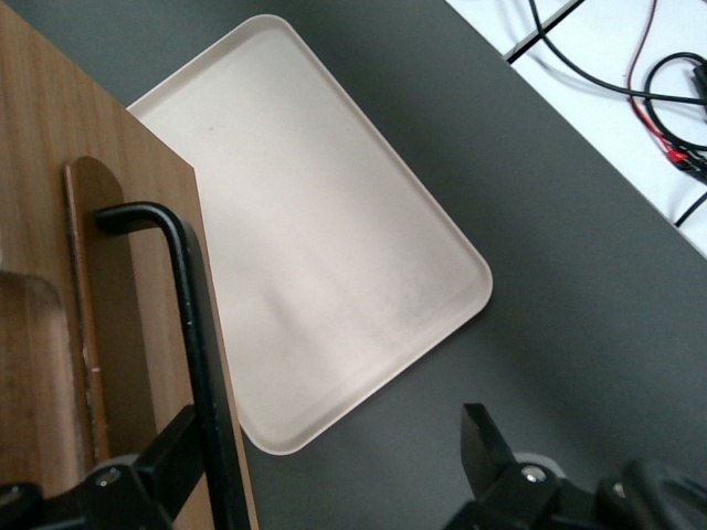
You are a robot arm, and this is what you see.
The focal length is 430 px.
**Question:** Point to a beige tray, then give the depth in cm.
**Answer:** (319, 254), 41.7 cm

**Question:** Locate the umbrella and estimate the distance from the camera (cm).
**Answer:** no umbrella in view

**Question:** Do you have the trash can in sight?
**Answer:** no

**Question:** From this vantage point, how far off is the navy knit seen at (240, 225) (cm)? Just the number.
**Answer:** navy knit not visible

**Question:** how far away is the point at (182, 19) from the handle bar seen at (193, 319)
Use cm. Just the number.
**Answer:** 45.3

